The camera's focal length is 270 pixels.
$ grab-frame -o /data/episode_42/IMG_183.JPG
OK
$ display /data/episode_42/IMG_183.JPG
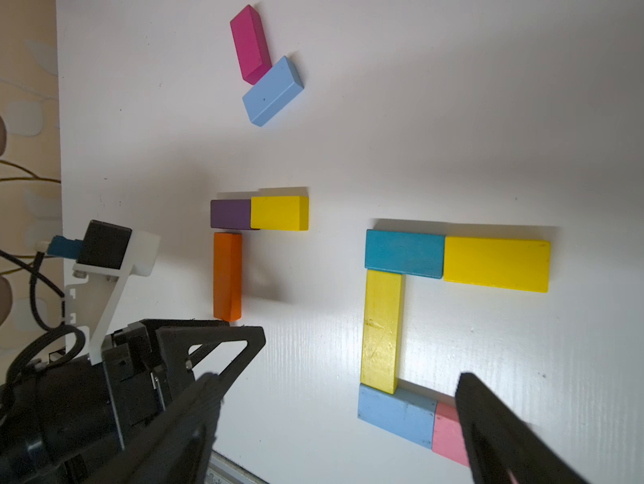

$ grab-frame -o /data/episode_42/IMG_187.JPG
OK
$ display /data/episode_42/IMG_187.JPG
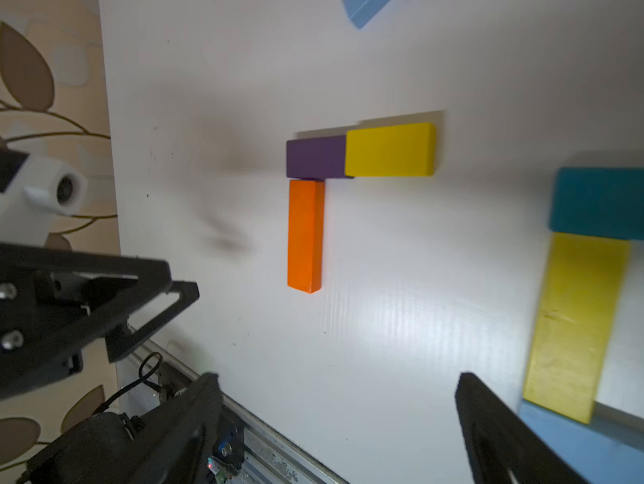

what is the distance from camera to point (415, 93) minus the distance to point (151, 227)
About -237 millimetres
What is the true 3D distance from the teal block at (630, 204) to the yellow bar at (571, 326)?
About 60 millimetres
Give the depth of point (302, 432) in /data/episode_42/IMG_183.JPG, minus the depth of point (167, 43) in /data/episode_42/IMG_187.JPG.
-73 millimetres
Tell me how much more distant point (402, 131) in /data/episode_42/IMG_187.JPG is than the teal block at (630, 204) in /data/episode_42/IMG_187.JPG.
About 56 millimetres
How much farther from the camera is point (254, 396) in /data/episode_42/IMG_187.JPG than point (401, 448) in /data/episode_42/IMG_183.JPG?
87 millimetres
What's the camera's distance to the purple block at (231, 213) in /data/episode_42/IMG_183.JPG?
About 288 millimetres
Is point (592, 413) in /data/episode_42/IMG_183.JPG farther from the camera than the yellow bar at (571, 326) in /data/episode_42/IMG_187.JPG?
Yes
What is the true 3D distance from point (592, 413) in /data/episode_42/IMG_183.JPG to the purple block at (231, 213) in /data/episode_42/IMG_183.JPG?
About 318 millimetres
